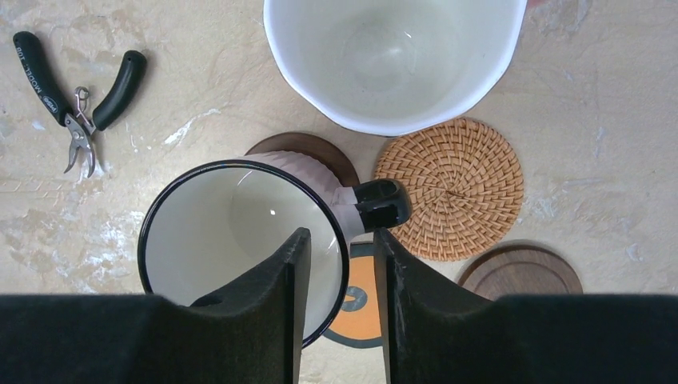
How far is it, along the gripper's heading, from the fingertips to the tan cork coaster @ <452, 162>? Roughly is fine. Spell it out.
seventy-nine millimetres
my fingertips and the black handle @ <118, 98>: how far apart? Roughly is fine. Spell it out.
one hundred eighty-three millimetres
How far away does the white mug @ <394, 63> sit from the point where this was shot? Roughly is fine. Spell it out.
two hundred thirteen millimetres
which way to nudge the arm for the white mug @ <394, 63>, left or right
right
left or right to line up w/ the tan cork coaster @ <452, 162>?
right
